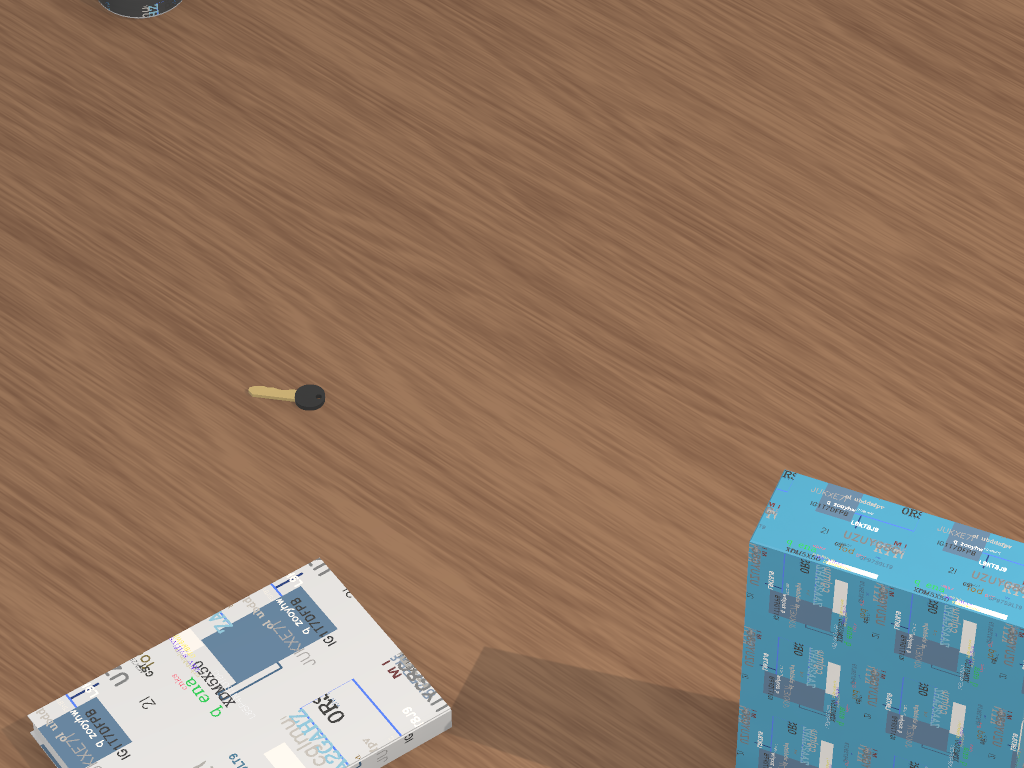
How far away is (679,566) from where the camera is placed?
2.445m

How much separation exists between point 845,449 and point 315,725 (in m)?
0.397

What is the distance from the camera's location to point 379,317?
8.479 ft

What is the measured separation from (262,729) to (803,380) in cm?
44.0

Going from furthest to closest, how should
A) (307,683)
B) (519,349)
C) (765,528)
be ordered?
(519,349), (307,683), (765,528)

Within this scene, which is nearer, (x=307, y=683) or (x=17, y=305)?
(x=307, y=683)

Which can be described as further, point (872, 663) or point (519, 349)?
point (519, 349)

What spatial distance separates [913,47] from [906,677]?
674 millimetres

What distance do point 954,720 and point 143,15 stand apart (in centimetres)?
86.5

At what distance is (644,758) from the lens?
2.349 m

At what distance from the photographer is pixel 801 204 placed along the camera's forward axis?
265.0cm

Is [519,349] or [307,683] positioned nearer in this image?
[307,683]

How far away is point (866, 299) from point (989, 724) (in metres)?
0.458

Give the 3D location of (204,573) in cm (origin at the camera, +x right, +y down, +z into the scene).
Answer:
(-18.8, 11.6, 244.4)

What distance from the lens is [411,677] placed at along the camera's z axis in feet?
7.768

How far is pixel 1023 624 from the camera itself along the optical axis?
213.4 cm

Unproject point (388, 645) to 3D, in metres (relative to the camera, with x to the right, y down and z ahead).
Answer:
(-0.074, 0.156, 2.384)

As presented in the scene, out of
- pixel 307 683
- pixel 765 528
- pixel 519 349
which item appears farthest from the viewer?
pixel 519 349

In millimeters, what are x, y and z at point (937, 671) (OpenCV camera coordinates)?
(233, 158, 2190)

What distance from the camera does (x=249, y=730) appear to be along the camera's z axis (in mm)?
2343

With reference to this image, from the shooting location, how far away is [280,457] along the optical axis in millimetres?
2506

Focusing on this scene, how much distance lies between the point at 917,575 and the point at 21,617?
1.909 ft

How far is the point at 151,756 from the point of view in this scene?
7.646 feet
